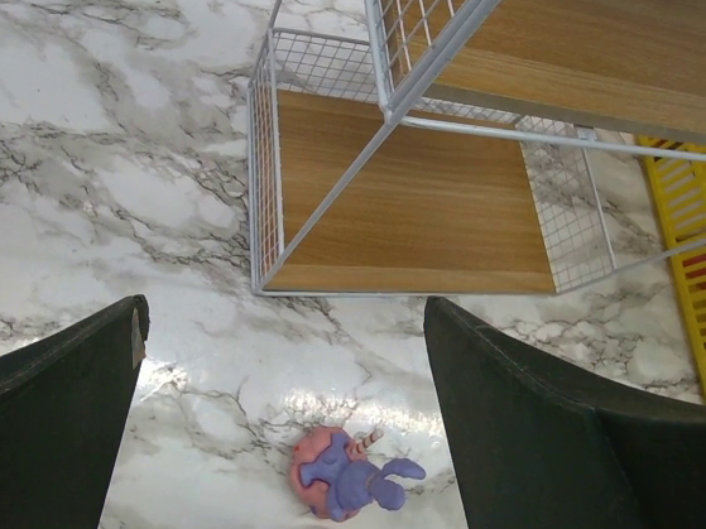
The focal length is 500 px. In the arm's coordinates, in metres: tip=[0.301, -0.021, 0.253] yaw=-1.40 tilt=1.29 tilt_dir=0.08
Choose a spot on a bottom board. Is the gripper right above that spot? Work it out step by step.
Bottom board: at (437, 216)
Spot straight below the gripper: (194, 394)
Error right in the image ≈ 0.206 m
Error up in the image ≈ 0.164 m
Image right, in the arm's axes = (cos(yaw), sin(yaw)) = (cos(-1.40), sin(-1.40)) = (0.170, -0.985)
Image up, in the arm's axes = (-sin(yaw), cos(yaw)) = (0.985, 0.170)
Move = error right × image right + error up × image up = 0.206 × (0.170, -0.985) + 0.164 × (0.985, 0.170) = (0.197, -0.175) m
New position = tip + move = (0.301, -0.021) + (0.197, -0.175) = (0.498, -0.196) m
Length of the move = √(0.197² + (-0.175)²) = 0.264 m
Lined up (within 0.02 m)? 0.264 ≥ 0.02, so no
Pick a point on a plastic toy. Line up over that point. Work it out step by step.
Plastic toy: at (334, 477)
Spot straight below the gripper: (194, 394)
Error right in the image ≈ 0.094 m
Error up in the image ≈ -0.055 m
Image right, in the arm's axes = (cos(yaw), sin(yaw)) = (cos(-1.40), sin(-1.40)) = (0.170, -0.985)
Image up, in the arm's axes = (-sin(yaw), cos(yaw)) = (0.985, 0.170)
Move = error right × image right + error up × image up = 0.094 × (0.170, -0.985) + (-0.055) × (0.985, 0.170) = (-0.038, -0.102) m
New position = tip + move = (0.301, -0.021) + (-0.038, -0.102) = (0.263, -0.123) m
Length of the move = √((-0.038)² + (-0.102)²) = 0.109 m
Lined up before moving (within 0.02 m)? 0.109 ≥ 0.02, so no
